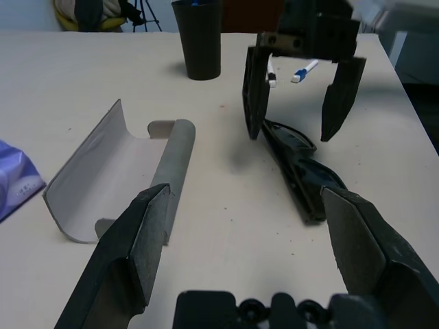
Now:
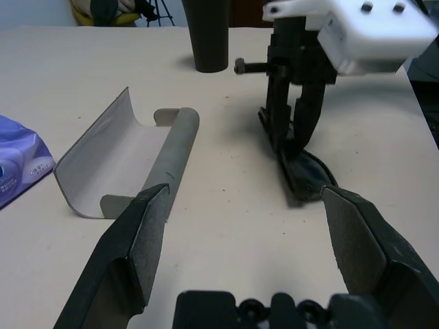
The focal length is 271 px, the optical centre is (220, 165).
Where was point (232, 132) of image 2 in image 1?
[230, 144]
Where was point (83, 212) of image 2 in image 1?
[76, 237]
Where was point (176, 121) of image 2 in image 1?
[172, 134]
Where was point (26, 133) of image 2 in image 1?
[11, 152]
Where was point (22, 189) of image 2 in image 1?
[7, 212]
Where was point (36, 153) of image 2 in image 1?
[22, 173]
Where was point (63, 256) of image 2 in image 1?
[55, 287]
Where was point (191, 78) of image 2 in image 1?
[183, 86]
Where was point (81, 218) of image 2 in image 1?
[73, 243]
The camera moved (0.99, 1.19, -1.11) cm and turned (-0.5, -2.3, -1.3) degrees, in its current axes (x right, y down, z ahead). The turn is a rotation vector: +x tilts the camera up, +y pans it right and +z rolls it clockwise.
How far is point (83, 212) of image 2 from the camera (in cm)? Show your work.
Same point in image 1: (76, 237)
Lens distortion: small
With the camera's turn undone = (76, 237) rotated by (0.5, 2.3, 1.3) degrees = (88, 230)
Shift in y = 230 - 212 = 18 px
Pixels from centre = 230 - 165 = 65 px
Depth = (focal length * move down - pixels from centre * move ahead) / shift = (271 * 1.19 - 65 * (-1.11)) / 18 = (322.49 - (-72.15)) / 18 = 394.64 / 18 = 21.9 cm
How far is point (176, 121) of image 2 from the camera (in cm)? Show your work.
Same point in image 1: (172, 134)
Lens distortion: small
With the camera's turn undone = (172, 134) rotated by (0.5, 2.3, 1.3) degrees = (184, 131)
Shift in y = 131 - 121 = 10 px
Pixels from centre = 131 - 165 = -34 px
Depth = (focal length * move down - pixels from centre * move ahead) / shift = (271 * 1.19 - (-34) * (-1.11)) / 10 = (322.49 - 37.74) / 10 = 284.75 / 10 = 28.5 cm
